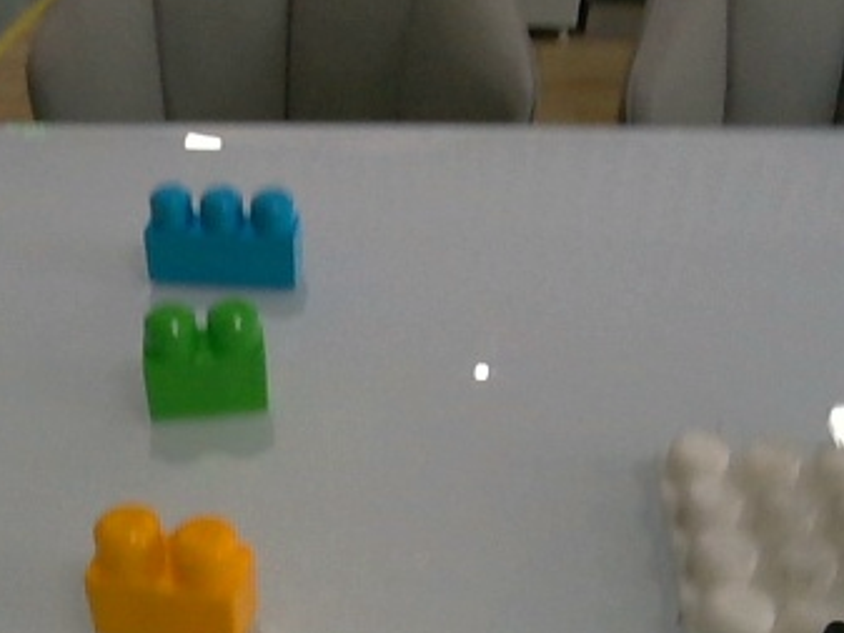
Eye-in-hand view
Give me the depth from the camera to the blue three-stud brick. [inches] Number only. 24.4
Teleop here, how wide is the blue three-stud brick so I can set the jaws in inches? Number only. 2.4
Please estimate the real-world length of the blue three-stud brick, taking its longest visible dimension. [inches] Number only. 3.7
